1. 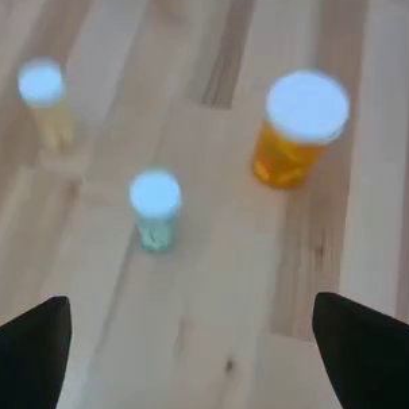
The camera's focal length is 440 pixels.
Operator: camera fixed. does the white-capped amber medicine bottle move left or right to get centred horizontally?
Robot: Left.
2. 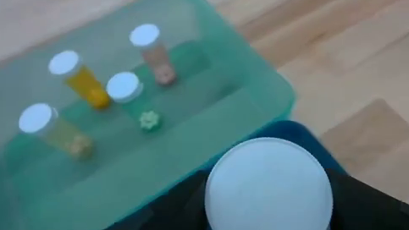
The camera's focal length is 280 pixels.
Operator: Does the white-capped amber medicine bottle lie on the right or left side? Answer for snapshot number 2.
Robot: Left.
